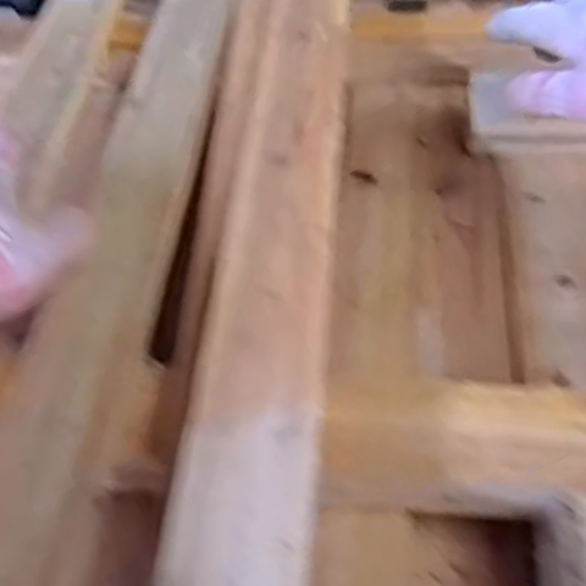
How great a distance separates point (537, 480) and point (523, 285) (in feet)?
0.497

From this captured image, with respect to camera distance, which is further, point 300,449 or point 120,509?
point 120,509

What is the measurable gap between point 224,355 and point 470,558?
0.476 feet

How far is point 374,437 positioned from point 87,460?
12.7cm

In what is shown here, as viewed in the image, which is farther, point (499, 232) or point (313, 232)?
point (499, 232)

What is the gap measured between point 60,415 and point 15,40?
361 millimetres

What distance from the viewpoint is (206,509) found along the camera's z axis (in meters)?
0.323

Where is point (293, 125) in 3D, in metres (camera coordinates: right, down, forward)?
(0.000, -0.098, 0.491)

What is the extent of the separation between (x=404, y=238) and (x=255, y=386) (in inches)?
7.34

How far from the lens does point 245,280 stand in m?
0.404

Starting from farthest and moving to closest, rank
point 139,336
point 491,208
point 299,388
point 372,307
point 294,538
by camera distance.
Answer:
point 491,208 > point 372,307 > point 139,336 > point 299,388 > point 294,538

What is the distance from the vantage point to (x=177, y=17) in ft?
2.040

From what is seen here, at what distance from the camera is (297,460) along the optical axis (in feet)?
1.114

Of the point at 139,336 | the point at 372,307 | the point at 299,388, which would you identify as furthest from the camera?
the point at 372,307

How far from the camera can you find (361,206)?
0.534m

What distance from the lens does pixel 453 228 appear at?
51.8 cm

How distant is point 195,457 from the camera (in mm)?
338

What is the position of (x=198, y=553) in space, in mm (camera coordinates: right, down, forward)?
(-35, 97, 311)

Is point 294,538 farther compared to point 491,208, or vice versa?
point 491,208

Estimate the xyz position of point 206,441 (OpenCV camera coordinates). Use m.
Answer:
(-0.035, 0.061, 0.343)

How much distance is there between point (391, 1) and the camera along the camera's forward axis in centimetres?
88.6

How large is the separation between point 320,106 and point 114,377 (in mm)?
211

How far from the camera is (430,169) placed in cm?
56.0
